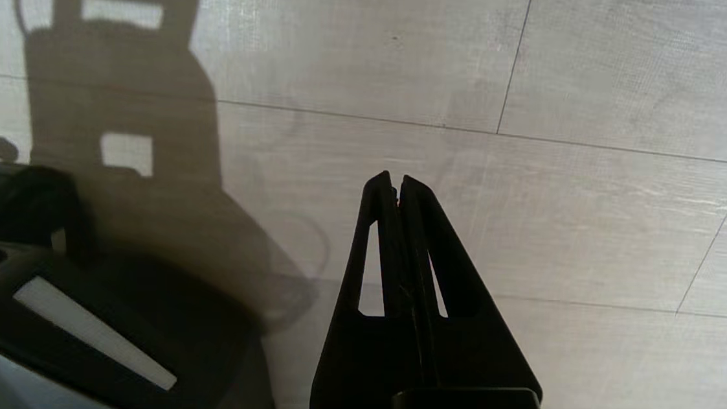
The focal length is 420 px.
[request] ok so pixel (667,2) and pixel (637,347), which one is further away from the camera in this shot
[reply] pixel (637,347)
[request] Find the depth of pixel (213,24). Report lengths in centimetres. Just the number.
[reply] 38.3
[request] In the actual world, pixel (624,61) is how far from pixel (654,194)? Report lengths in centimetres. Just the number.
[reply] 15.8
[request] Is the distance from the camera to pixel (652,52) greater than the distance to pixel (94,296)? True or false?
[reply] True
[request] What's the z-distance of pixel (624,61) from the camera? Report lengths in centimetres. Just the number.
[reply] 40.0
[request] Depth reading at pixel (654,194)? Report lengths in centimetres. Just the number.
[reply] 45.9
